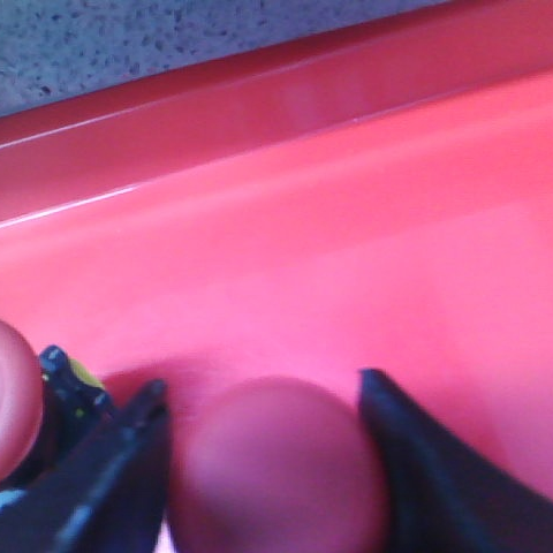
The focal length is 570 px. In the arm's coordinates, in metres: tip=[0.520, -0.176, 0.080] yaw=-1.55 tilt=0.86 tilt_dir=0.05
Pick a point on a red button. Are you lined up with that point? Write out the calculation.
Red button: at (279, 472)
Where the gripper would land, going straight down: (272, 419)
Offset right in the picture ≈ 0.002 m
Offset up in the picture ≈ -0.013 m
Picture right, in the arm's axes = (cos(yaw), sin(yaw)) = (cos(-1.55), sin(-1.55)) = (0.021, -1.000)
Picture up, in the arm's axes = (-sin(yaw), cos(yaw)) = (1.000, 0.021)
Move = offset right × picture right + offset up × picture up = 0.002 × (0.021, -1.000) + (-0.013) × (1.000, 0.021) = (-0.013, -0.002) m
Goal = tip + move = (0.520, -0.176) + (-0.013, -0.002) = (0.507, -0.178) m
Length of the move = √((-0.013)² + (-0.002)²) = 0.013 m
Lined up (within 0.02 m)? 0.013 < 0.02, so yes
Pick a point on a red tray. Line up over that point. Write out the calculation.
Red tray: at (354, 230)
Where the gripper would land, going straight down: (272, 419)
Offset right in the picture ≈ 0.030 m
Offset up in the picture ≈ 0.081 m
Picture right, in the arm's axes = (cos(yaw), sin(yaw)) = (cos(-1.55), sin(-1.55)) = (0.021, -1.000)
Picture up, in the arm's axes = (-sin(yaw), cos(yaw)) = (1.000, 0.021)
Move = offset right × picture right + offset up × picture up = 0.030 × (0.021, -1.000) + 0.081 × (1.000, 0.021) = (0.082, -0.028) m
Goal = tip + move = (0.520, -0.176) + (0.082, -0.028) = (0.602, -0.204) m
Length of the move = √(0.082² + (-0.028)²) = 0.087 m
Lined up before the move (within 0.02 m)? 0.087 ≥ 0.02, so no
